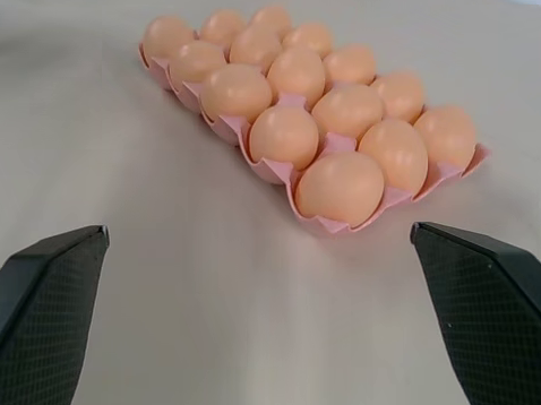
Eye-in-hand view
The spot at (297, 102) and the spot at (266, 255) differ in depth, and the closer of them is the spot at (266, 255).
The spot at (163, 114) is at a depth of 33.5cm.
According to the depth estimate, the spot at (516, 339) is 6.9cm from the camera.
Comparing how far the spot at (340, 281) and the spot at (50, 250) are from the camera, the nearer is the spot at (50, 250).
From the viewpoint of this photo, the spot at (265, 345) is 19.6cm away.
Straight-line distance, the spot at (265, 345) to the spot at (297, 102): 16.0cm.
